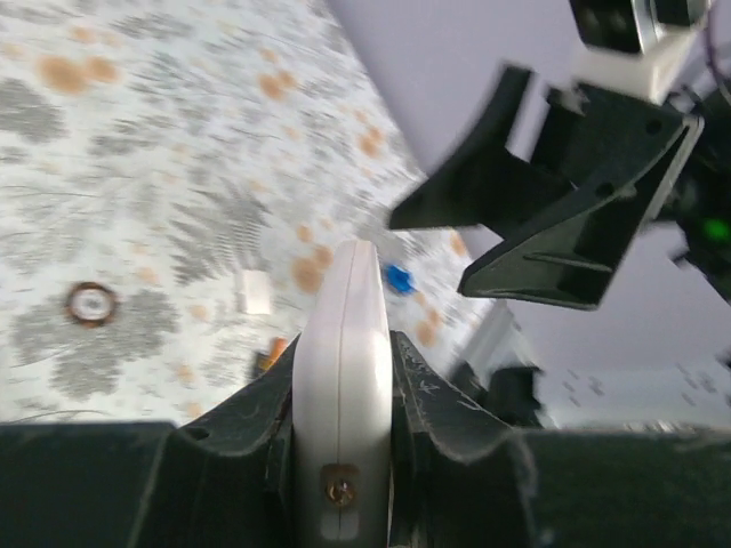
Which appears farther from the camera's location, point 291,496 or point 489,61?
point 489,61

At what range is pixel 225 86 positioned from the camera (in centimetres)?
59.9

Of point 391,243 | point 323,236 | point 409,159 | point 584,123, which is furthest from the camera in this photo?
point 409,159

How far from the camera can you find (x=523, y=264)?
233 mm

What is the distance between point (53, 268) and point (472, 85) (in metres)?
0.655

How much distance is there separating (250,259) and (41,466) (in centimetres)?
51.8

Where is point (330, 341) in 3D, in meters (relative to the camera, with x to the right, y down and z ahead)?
(-0.006, 0.012, 0.086)

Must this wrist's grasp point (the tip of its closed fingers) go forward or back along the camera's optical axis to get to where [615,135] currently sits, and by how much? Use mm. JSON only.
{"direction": "forward", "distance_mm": 96}

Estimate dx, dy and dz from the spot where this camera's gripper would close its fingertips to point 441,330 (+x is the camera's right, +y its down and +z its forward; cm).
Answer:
(11.9, 6.6, 60.4)

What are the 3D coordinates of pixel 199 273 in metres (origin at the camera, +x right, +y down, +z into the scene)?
(-0.166, -0.001, 0.489)

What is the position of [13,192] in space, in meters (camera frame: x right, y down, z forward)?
(-0.285, -0.066, 0.392)

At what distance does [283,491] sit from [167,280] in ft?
1.385

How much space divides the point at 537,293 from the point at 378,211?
0.505 meters

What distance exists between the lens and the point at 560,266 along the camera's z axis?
0.244m

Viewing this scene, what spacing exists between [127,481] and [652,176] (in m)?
0.248

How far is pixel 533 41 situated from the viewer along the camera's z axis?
2.369 ft

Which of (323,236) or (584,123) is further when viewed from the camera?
(323,236)

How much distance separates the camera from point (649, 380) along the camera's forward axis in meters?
0.520

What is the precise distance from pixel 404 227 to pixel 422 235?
512mm

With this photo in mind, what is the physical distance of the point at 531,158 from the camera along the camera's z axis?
0.299 meters

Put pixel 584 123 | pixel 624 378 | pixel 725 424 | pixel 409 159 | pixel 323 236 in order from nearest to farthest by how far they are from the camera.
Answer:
pixel 584 123 → pixel 725 424 → pixel 624 378 → pixel 323 236 → pixel 409 159

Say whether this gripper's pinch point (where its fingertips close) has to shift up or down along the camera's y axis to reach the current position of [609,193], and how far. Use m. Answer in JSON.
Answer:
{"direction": "up", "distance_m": 0.057}

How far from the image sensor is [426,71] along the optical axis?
32.26 inches

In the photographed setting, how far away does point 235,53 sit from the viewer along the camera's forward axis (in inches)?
24.76

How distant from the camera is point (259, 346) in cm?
51.2

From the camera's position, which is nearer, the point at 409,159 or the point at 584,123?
the point at 584,123

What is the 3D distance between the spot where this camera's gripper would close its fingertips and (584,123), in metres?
0.193
